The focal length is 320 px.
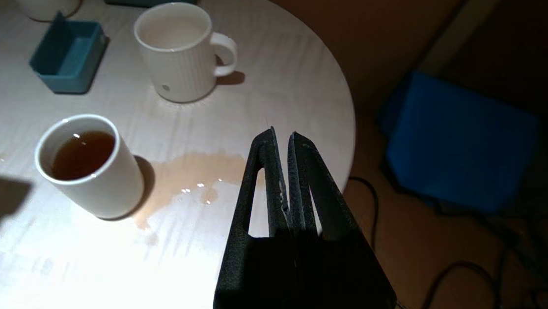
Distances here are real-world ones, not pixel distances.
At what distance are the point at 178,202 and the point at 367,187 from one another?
0.474 meters

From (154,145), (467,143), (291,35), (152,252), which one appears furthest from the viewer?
(467,143)

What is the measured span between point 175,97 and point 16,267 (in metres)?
0.257

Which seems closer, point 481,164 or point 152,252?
point 152,252

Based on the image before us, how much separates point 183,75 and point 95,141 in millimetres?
134

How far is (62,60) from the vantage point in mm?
445

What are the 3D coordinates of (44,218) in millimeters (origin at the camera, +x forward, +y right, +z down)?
(336, -254, 71)

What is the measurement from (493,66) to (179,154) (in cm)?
66.5

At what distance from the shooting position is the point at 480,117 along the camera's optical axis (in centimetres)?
67.3

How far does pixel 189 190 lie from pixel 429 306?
0.507 meters

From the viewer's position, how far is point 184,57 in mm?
363

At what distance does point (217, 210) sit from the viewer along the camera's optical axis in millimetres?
353

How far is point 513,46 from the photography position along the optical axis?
627mm

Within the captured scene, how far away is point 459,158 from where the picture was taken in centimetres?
66.7

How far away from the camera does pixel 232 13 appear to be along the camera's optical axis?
1.758ft

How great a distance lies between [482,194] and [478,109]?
178 mm

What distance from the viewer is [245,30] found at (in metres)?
0.517

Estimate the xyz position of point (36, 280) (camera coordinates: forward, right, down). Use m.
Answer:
(0.303, -0.239, 0.126)

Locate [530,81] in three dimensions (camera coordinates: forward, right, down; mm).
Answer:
(684, 543, -155)

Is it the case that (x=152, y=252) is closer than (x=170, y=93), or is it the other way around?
(x=152, y=252)

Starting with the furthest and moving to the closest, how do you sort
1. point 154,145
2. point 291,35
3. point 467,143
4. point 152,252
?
point 467,143 > point 291,35 > point 154,145 > point 152,252

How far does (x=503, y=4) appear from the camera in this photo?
57.3 centimetres

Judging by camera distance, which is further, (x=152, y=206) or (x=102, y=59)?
(x=102, y=59)
